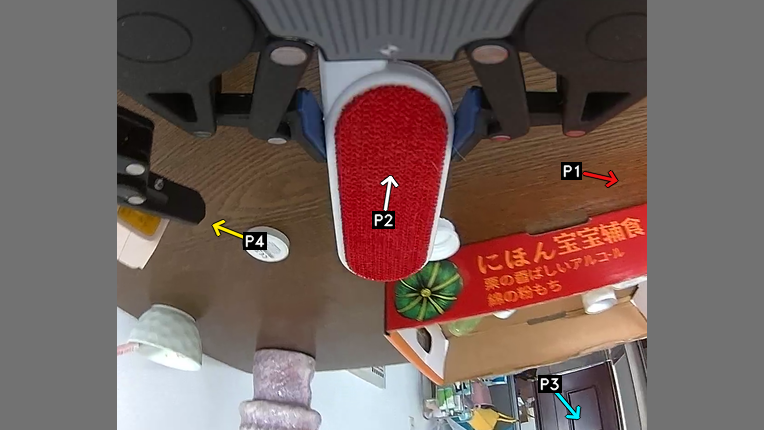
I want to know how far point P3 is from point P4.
4.682 meters
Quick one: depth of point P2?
0.145 meters
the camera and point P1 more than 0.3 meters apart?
No
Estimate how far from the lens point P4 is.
0.273 meters
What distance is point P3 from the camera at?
3.247 meters
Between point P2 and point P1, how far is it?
0.203 meters
